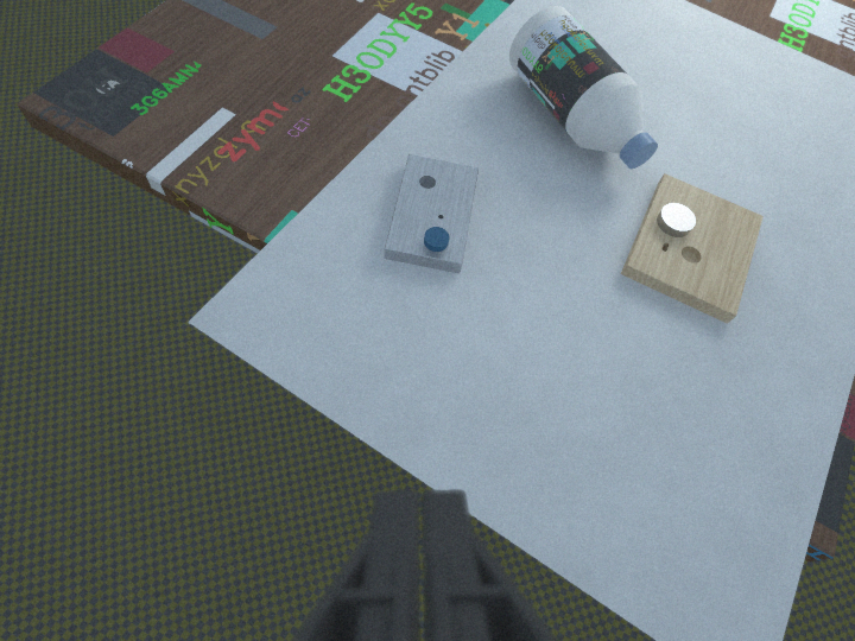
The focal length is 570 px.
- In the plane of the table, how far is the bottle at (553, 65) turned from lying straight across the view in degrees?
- 62°
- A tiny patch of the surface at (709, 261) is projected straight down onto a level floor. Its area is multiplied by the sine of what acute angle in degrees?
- 90°
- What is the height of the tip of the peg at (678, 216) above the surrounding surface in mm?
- 9 mm
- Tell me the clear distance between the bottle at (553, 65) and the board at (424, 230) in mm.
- 95 mm
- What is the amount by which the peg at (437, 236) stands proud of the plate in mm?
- 7 mm
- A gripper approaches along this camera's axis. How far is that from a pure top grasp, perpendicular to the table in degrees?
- 29°
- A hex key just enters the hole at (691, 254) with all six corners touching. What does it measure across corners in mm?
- 17 mm
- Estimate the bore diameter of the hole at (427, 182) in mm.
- 14 mm
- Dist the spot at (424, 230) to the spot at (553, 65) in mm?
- 201 mm
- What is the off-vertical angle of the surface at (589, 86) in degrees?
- 52°
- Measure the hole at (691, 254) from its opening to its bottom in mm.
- 6 mm
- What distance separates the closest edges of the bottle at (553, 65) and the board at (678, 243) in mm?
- 23 mm
